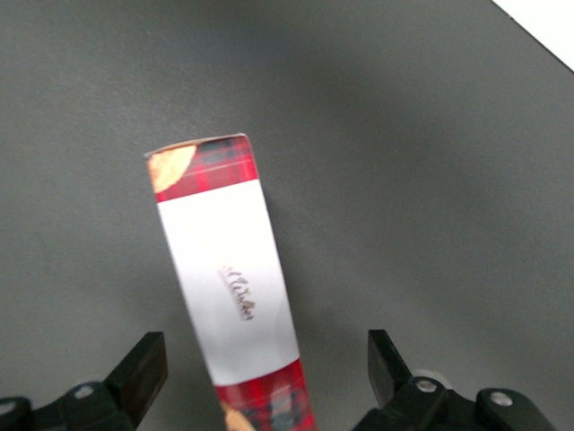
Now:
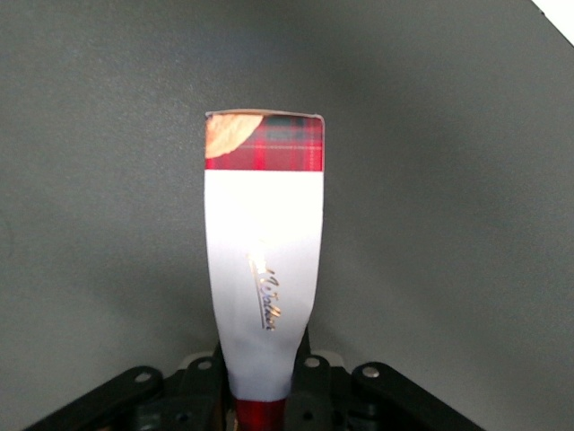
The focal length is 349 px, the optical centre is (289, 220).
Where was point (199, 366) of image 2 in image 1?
on the gripper
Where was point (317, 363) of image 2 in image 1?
on the gripper
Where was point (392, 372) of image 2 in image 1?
on the gripper
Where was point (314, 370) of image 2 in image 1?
on the gripper
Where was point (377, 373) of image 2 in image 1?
on the gripper
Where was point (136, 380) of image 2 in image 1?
on the gripper
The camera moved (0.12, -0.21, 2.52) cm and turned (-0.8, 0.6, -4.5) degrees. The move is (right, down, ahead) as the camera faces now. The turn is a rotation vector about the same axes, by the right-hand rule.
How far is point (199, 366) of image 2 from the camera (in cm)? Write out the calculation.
In image 1: it moves with the camera, so can't triangulate
Depth ~ 11.5 cm
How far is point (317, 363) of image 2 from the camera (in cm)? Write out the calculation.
In image 1: it moves with the camera, so can't triangulate
Depth ~ 11.6 cm
